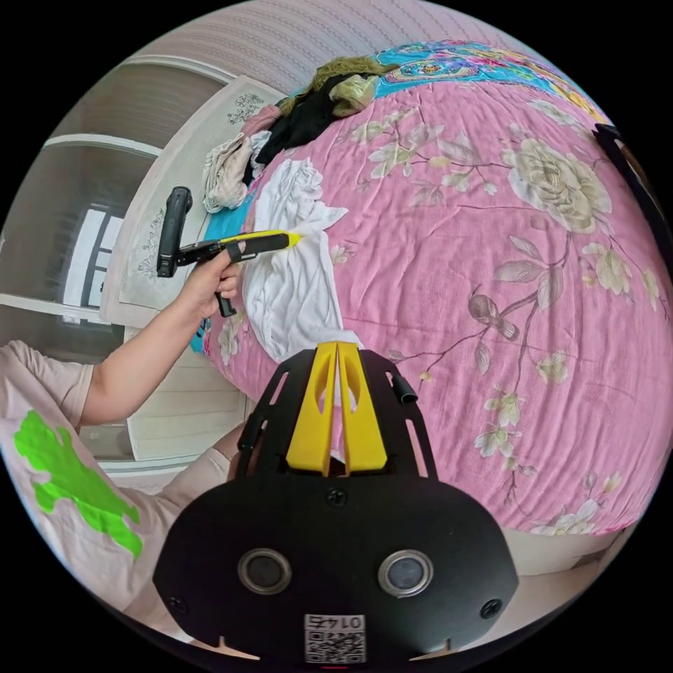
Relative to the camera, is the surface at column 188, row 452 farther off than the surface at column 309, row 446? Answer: Yes.
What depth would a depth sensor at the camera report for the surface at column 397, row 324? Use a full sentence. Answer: The surface at column 397, row 324 has a depth from the camera of 8.7 inches.
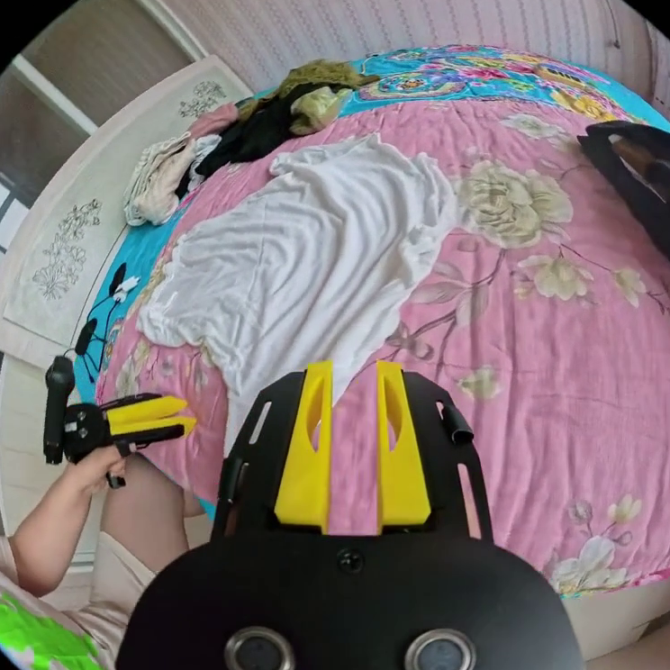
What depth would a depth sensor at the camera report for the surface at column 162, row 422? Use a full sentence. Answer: The surface at column 162, row 422 has a depth from the camera of 11.5 inches.
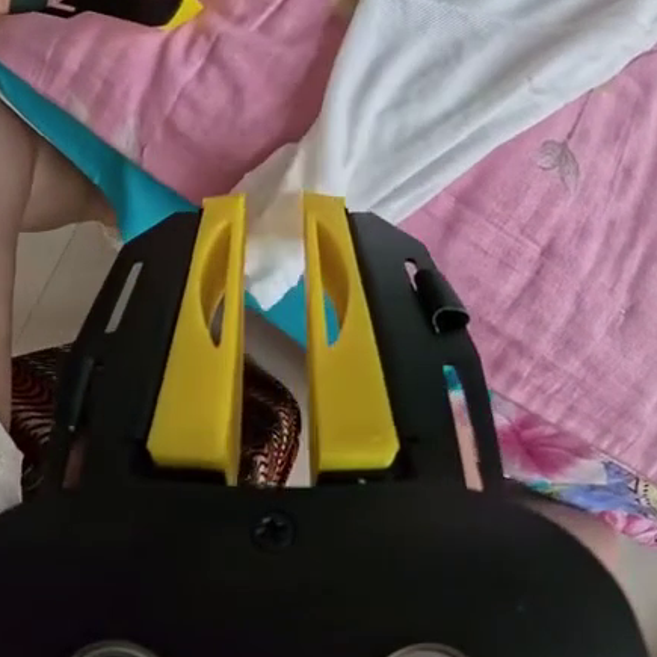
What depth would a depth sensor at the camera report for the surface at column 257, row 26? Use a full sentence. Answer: The surface at column 257, row 26 has a depth from the camera of 7.3 inches.
